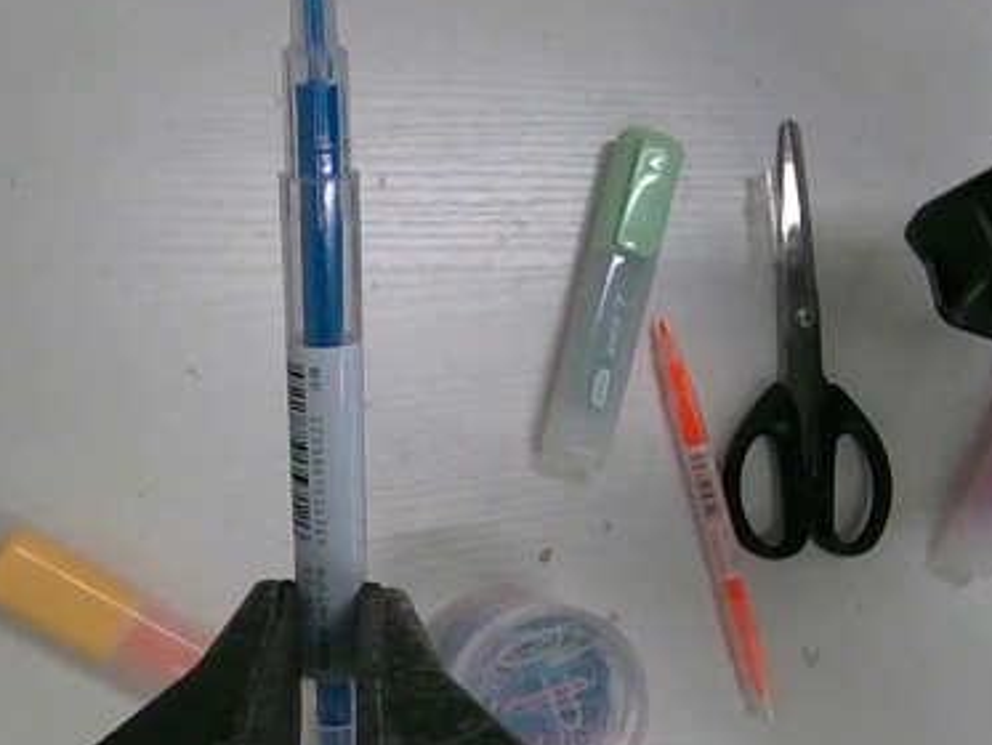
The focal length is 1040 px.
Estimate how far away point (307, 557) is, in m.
0.143
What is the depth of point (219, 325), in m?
0.330
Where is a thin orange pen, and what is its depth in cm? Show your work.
Location: (700, 469)
Opposite edges: (660, 322), (763, 713)
Size in pixels = √((763 − 660)² + (713 − 322)²) = 404 px
Physical size ≈ 14.3 cm
Depth = focal length × physical size ÷ size in pixels = 1040 × 14.3 ÷ 404 = 36.8 cm
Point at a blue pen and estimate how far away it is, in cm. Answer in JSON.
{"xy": [323, 190], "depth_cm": 12.5}
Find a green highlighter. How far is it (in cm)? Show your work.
Location: (634, 198)
Opposite edges: (569, 474), (650, 129)
Size in pixels = √((650 − 569)² + (474 − 129)²) = 354 px
Physical size ≈ 11.9 cm
Depth = focal length × physical size ÷ size in pixels = 1040 × 11.9 ÷ 354 = 35.0 cm
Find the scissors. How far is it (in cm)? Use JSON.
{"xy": [807, 411], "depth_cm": 36.7}
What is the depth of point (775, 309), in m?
0.371
